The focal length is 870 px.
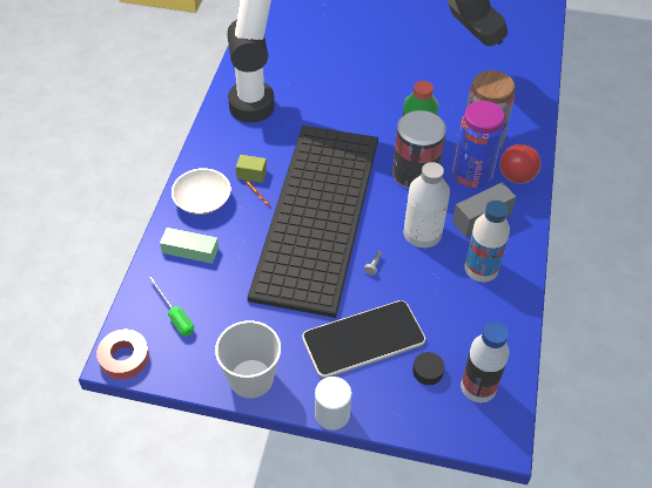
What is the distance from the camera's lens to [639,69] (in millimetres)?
2489

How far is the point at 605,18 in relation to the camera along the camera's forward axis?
2632 mm

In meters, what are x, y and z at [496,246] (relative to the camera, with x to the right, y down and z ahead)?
(0.236, 0.004, 1.210)

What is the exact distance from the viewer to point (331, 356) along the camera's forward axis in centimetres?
118.6

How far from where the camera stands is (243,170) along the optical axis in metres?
1.373

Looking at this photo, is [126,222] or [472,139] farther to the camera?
[126,222]

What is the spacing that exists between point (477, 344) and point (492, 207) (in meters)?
0.206

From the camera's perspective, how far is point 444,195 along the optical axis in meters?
1.238

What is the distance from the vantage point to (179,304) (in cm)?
124.3

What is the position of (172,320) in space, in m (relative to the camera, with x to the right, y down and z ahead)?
(-0.216, 0.108, 1.212)

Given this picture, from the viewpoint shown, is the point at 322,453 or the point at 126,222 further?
the point at 126,222

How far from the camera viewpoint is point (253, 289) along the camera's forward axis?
124.5 centimetres

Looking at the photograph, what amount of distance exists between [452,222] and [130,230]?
3.331 feet

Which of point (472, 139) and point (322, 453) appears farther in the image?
point (322, 453)

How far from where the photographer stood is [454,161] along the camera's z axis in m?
1.388

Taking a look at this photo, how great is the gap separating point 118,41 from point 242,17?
133.3 centimetres

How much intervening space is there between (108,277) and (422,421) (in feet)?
3.591
